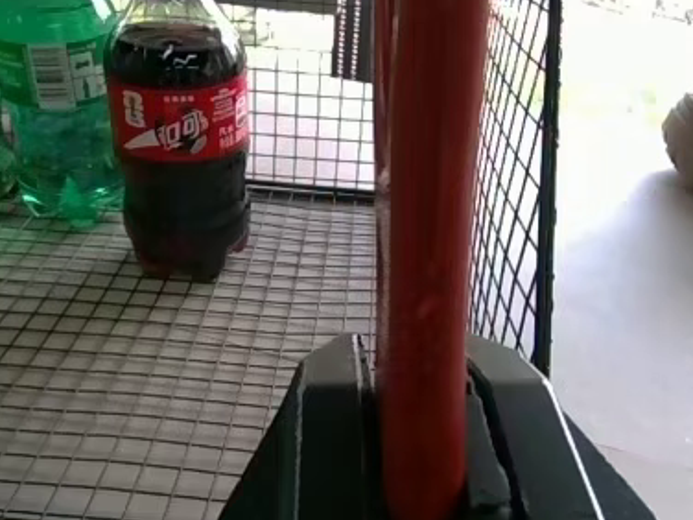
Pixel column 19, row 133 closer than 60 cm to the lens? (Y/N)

Y

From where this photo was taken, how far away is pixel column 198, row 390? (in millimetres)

Roughly 272 mm

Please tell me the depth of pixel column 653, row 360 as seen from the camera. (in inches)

Roughly 12.5 in

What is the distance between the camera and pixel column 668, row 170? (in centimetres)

Roughly 50.5 cm

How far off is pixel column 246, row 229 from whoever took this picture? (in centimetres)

Roughly 33.6 cm

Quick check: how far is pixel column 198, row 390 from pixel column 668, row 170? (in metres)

Roughly 0.378 m

